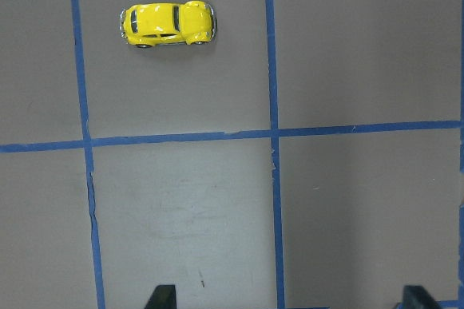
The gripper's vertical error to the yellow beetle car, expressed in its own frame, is 181 mm up.
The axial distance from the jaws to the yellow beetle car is 284 mm.
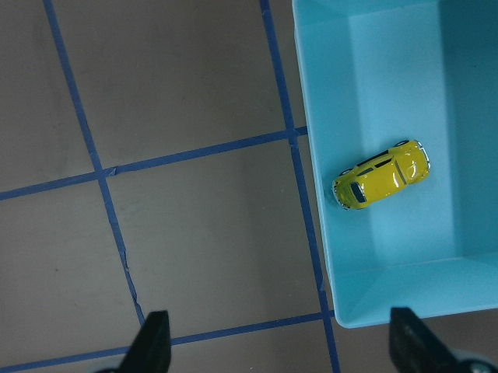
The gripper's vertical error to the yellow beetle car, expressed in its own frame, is 43 mm up.
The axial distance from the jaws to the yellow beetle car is 246 mm.
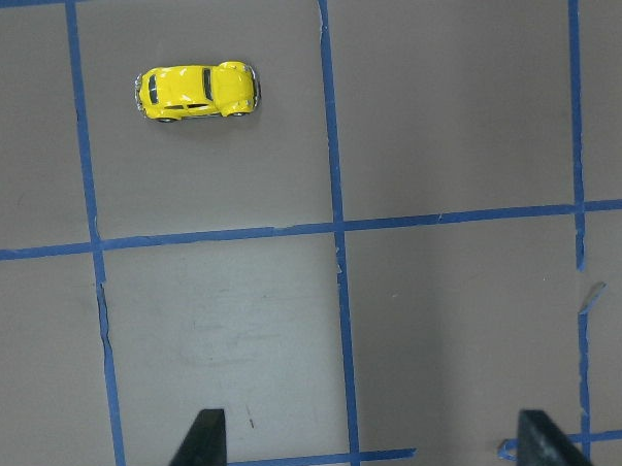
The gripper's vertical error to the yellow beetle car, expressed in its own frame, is 166 mm up.
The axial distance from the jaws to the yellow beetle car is 284 mm.
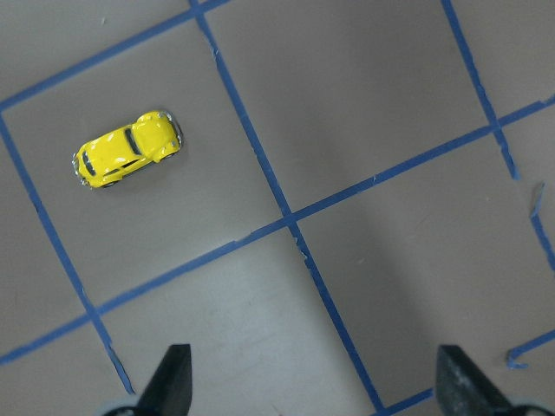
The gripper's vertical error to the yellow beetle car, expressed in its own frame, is 98 mm up.
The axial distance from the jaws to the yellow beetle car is 247 mm.
